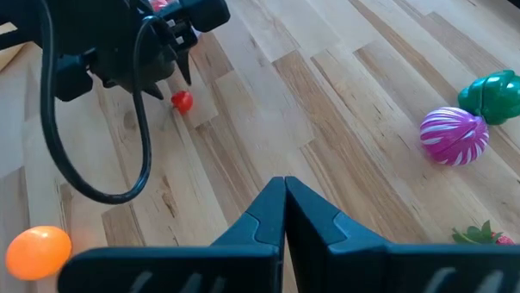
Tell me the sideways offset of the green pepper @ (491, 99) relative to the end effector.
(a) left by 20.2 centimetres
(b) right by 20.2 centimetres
(b) right by 20.2 centimetres
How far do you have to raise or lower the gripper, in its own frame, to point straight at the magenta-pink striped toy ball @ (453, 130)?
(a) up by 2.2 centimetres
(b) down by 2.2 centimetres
(b) down by 2.2 centimetres
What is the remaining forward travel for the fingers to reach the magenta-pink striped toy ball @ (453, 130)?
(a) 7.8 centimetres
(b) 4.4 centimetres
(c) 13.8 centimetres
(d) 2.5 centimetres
(c) 13.8 centimetres
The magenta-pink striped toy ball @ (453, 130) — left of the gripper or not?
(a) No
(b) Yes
(a) No
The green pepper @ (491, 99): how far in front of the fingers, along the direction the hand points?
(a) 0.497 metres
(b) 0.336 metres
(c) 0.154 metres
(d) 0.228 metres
(c) 0.154 metres
